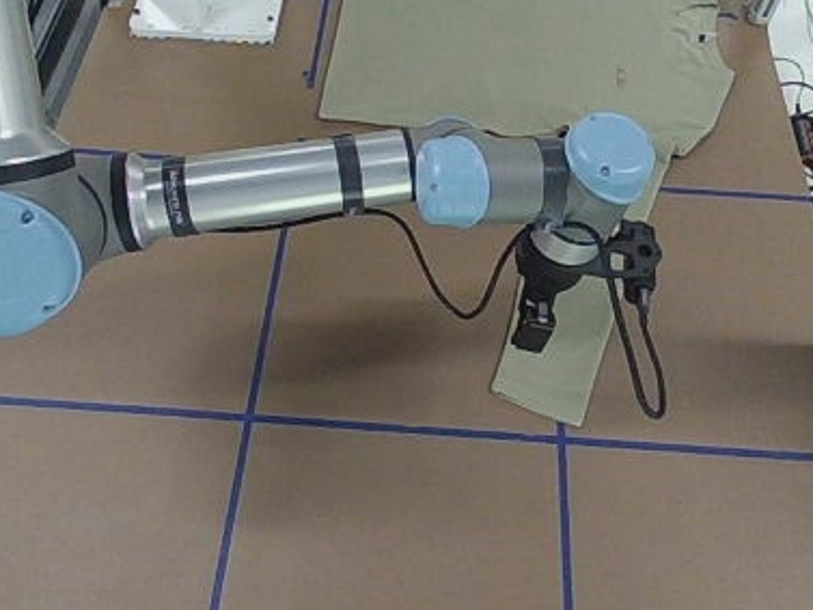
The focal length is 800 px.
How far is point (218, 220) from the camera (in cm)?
75.8
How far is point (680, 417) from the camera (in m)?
1.024
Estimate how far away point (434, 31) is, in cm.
142.8
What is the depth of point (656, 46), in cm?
140.5
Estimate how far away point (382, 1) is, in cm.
147.4
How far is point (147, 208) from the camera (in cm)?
73.7
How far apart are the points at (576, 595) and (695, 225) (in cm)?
55.8
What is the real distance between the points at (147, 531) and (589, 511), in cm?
52.7
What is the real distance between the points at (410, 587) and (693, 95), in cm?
89.0
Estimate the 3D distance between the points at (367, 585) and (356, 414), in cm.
20.0
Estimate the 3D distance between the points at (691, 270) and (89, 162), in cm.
82.9
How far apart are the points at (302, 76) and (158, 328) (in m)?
0.497
